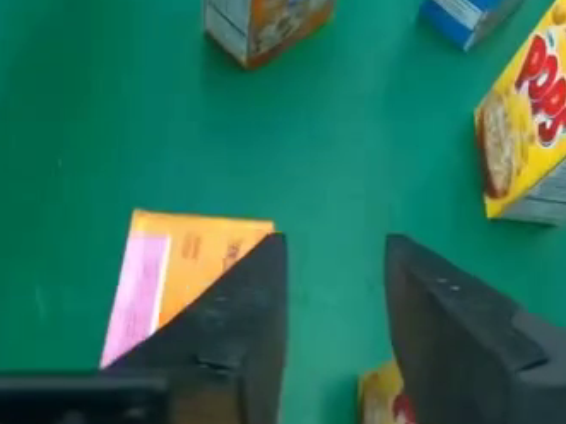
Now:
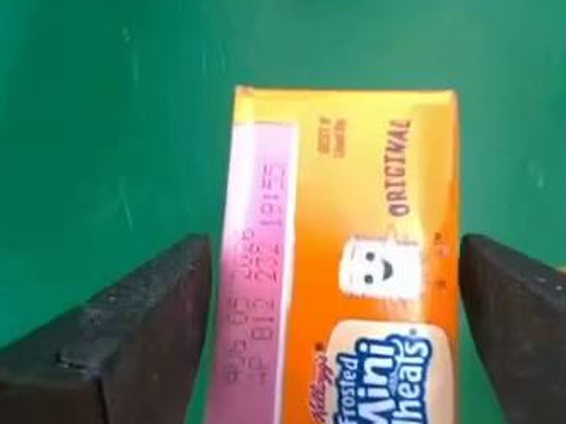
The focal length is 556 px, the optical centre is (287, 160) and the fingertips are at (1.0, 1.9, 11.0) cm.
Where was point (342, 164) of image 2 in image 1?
[200, 269]
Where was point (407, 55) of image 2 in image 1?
[287, 197]
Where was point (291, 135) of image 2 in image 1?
[165, 245]
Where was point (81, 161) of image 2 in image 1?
[6, 262]
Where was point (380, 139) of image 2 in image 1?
[222, 250]
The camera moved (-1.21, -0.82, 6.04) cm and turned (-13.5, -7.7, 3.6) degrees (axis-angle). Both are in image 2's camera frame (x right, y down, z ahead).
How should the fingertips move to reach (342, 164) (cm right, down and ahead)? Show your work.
Match in image 1: (200, 269)
Lens distortion: small
Corrected for the turn = (200, 269) rotated by (13.5, 7.7, -3.6) degrees = (279, 139)
Parallax in x = 279 − 342 = -63 px
Pixels from centre = 279 − 287 = -8 px
Depth = (focal length × move right − pixels from centre × move ahead) / parallax = (556 × (-1.21) − (-8) × 6.04) / (-63) = (-672.76 − (-48.32)) / (-63) = -624.44 / (-63) = 9.9 cm
Right of the camera = (x − centre x) × depth / focal length = (342 − 287) × 9.9 / 556 = 1.0 cm
Down from the camera = (y − centre y) × depth / focal length = (164 − 160) × 9.9 / 556 = 0.1 cm
Offset = (right, down, depth) − fingertips = (1.0, 0.1, 9.9) − (1.0, 1.9, 11.0) = (0.0, -1.8, -1.1) cm
Between the fingers? no
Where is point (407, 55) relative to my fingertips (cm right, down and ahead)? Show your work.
Match in image 1: (287, 197)
Lens distortion: small
Corrected for the turn = (287, 197) rotated by (13.5, 7.7, -3.6) degrees = (361, 62)
Parallax in x = 361 − 407 = -46 px
Pixels from centre = 361 − 287 = 74 px
Depth = (focal length × move right − pixels from centre × move ahead) / parallax = (556 × (-1.21) − 74 × 6.04) / (-46) = (-672.76 − 446.96) / (-46) = -1119.72 / (-46) = 24.3 cm
Right of the camera = (x − centre x) × depth / focal length = (407 − 287) × 24.3 / 556 = 5.2 cm
Down from the camera = (y − centre y) × depth / focal length = (55 − 160) × 24.3 / 556 = -4.6 cm
Offset = (right, down, depth) − fingertips = (5.2, -4.6, 24.3) − (1.0, 1.9, 11.0) = (4.2, -6.5, 13.3) cm
Between the fingers? no
